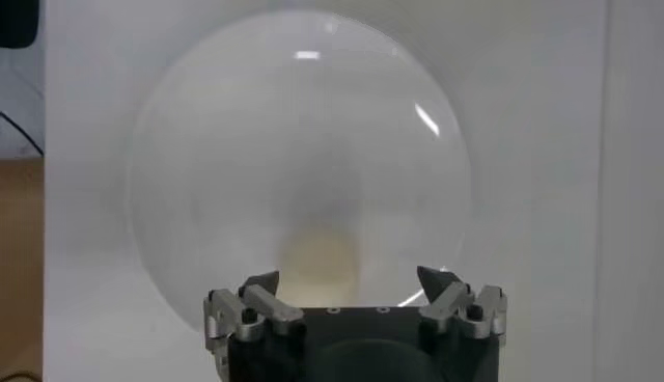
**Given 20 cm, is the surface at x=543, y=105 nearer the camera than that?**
no

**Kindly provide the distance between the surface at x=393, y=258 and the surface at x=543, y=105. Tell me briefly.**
Best guess: 25.2 cm.

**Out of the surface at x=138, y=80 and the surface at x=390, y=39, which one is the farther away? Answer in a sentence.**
The more distant is the surface at x=390, y=39.

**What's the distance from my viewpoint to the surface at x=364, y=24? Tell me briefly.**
About 34.3 cm from the camera.

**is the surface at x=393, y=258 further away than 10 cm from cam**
yes

